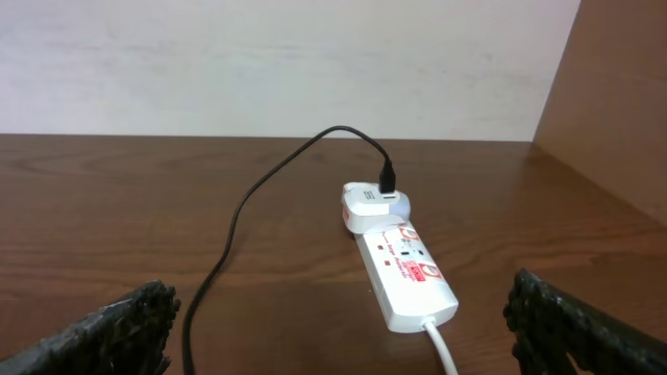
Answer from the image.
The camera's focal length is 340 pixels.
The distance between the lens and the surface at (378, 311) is 302 millimeters.
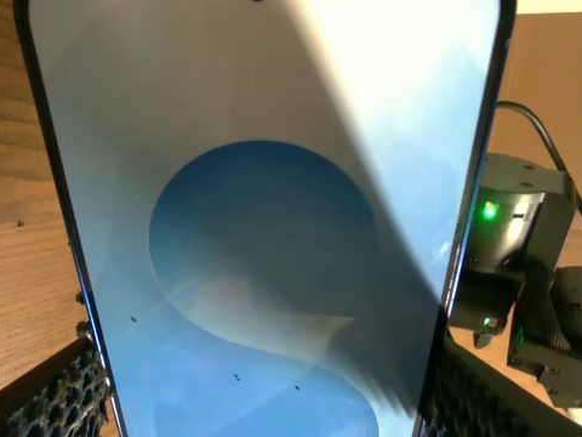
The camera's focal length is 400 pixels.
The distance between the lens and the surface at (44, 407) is 65 millimeters.
